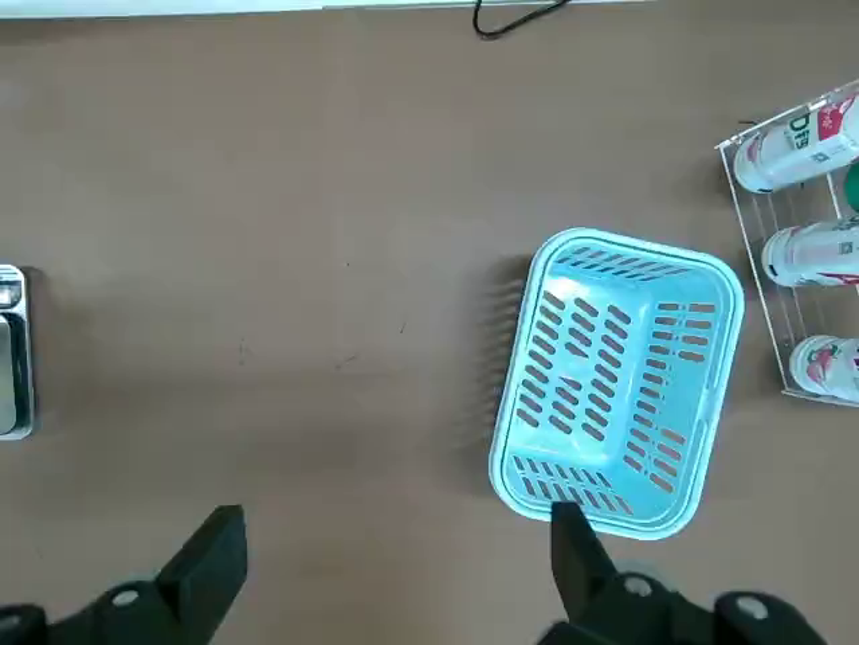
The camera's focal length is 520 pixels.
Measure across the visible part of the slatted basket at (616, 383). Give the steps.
True size ~ 19.8 cm
Opposite edges: (509, 362), (720, 408)
Size in pixels = sqrt((720 - 509)**2 + (408 - 362)**2) = 216 px
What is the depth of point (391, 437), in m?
0.626
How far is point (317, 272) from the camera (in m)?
0.615
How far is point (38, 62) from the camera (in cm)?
60.1
